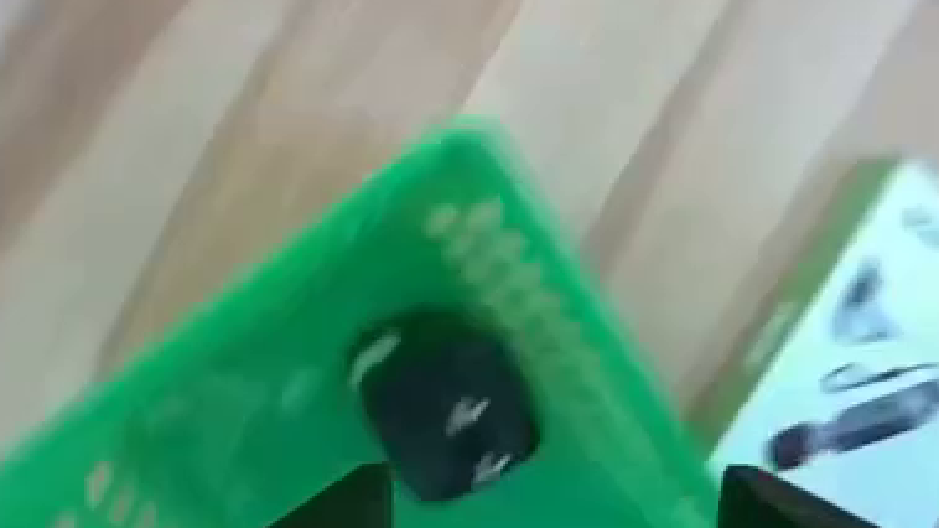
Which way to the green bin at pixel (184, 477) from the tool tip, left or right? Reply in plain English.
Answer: I'm going with left.
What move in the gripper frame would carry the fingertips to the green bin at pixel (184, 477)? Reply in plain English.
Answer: Go 8.6 cm to the left, 4.0 cm down and 8.1 cm forward.
